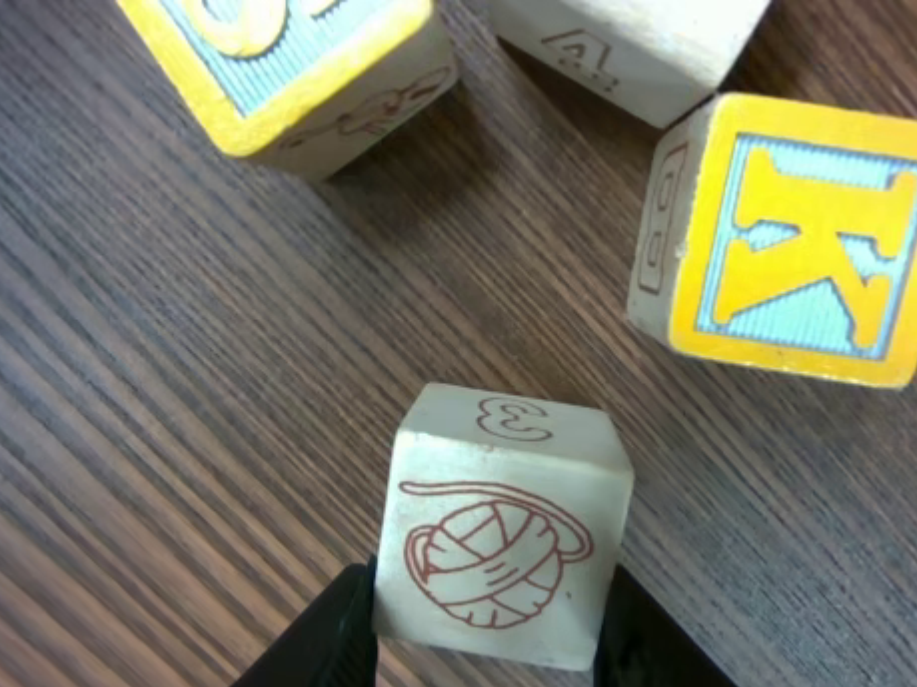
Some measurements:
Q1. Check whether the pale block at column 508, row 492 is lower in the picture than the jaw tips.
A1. nope

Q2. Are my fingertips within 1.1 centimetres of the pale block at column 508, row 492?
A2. nope

